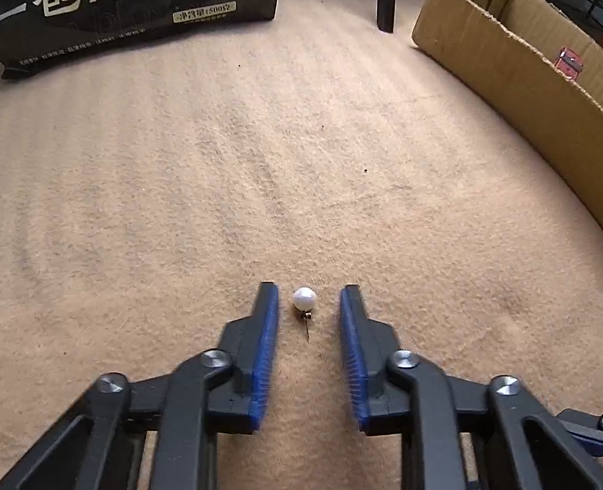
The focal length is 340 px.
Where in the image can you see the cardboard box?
(555,96)

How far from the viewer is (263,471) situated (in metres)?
0.105

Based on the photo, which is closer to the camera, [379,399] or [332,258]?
[379,399]

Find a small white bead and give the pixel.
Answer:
[305, 299]

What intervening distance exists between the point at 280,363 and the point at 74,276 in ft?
0.311

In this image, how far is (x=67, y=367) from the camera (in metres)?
0.109

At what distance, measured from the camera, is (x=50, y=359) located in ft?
0.355

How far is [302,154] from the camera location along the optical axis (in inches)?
6.50

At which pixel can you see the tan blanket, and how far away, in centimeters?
(139, 202), 14.4 centimeters

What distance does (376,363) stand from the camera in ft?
0.270

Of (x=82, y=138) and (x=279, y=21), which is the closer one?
(x=82, y=138)

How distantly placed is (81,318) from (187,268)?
52 millimetres

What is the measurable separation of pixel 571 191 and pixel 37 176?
0.332 m

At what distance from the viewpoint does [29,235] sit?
12.8cm

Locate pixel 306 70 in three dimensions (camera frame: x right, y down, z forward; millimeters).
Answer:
(3, -109, 196)

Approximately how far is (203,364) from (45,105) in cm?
20.2

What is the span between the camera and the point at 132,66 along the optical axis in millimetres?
184

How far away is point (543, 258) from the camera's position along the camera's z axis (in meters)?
0.155

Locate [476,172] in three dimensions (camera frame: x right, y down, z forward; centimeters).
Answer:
(10.0, -4.0, 17.4)
